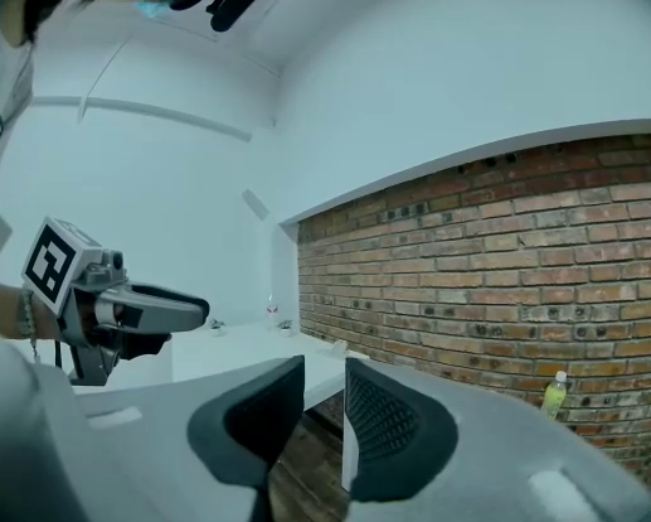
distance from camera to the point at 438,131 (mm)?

About 521 millimeters

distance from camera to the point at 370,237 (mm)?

About 897 millimeters

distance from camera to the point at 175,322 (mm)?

About 146 millimeters

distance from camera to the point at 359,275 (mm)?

About 937 millimeters

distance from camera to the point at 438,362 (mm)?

About 624 millimeters

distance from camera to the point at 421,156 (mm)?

About 574 millimeters

